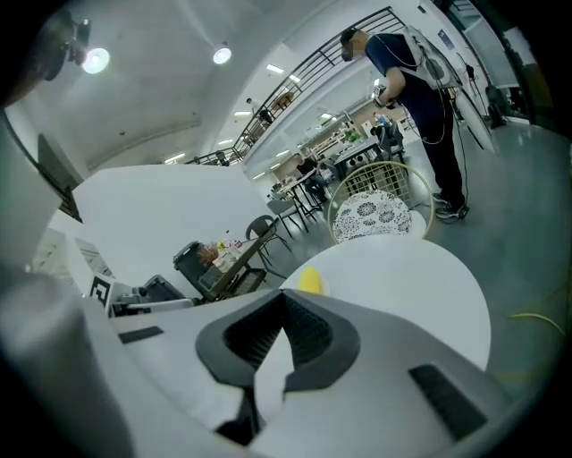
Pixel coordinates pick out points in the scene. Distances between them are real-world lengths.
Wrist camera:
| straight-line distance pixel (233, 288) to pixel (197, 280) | 0.893 meters |
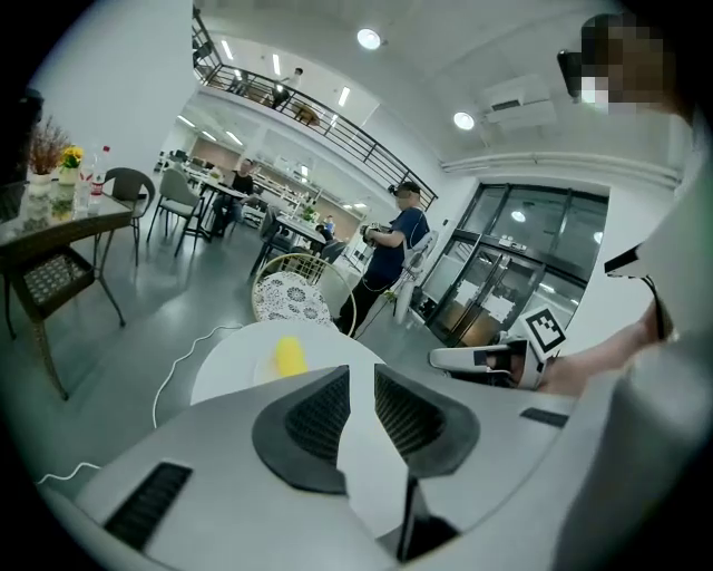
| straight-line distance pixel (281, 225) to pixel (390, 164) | 3.998 meters |
